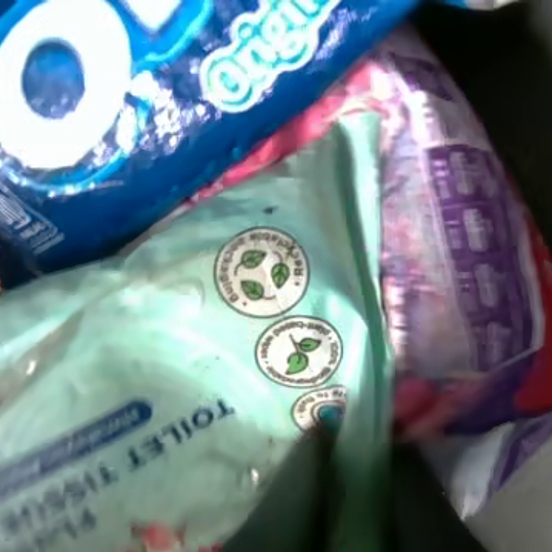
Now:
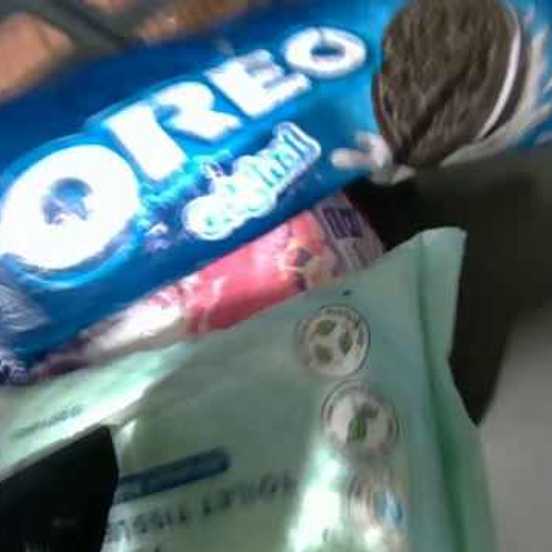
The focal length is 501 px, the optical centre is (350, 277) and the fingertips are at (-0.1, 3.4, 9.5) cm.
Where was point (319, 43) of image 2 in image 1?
out of view
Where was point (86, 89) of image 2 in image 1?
out of view
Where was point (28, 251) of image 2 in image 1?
[21, 148]
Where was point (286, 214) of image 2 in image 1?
[338, 61]
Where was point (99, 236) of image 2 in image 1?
[96, 120]
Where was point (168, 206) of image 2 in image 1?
[174, 68]
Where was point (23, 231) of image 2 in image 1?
[9, 122]
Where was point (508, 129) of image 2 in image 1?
out of view
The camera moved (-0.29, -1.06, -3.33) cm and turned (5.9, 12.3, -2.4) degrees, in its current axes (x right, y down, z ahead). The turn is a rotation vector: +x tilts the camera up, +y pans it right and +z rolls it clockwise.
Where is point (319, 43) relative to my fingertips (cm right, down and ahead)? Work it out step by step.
Same point in image 1: out of view, so can't triangulate
Depth by eye: about 11.2 cm
Right of the camera = (x - centre x) * depth / focal length = (319 - 350) * 11.2 / 501 = -0.7 cm
Down from the camera = (y - centre y) * depth / focal length = (43 - 277) * 11.2 / 501 = -5.2 cm
Offset = (right, down, depth) - fingertips = (-0.7, -5.2, 11.2) - (-0.1, 3.4, 9.5) = (-0.6, -8.6, 1.7) cm
Between the fingers? no
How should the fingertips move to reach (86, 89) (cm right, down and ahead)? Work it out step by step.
Same point in image 1: out of view, so can't triangulate
Depth by eye: about 10.6 cm
Right of the camera = (x - centre x) * depth / focal length = (86 - 350) * 10.6 / 501 = -5.6 cm
Down from the camera = (y - centre y) * depth / focal length = (89 - 277) * 10.6 / 501 = -4.0 cm
Offset = (right, down, depth) - fingertips = (-5.6, -4.0, 10.6) - (-0.1, 3.4, 9.5) = (-5.5, -7.4, 1.1) cm
Between the fingers? no
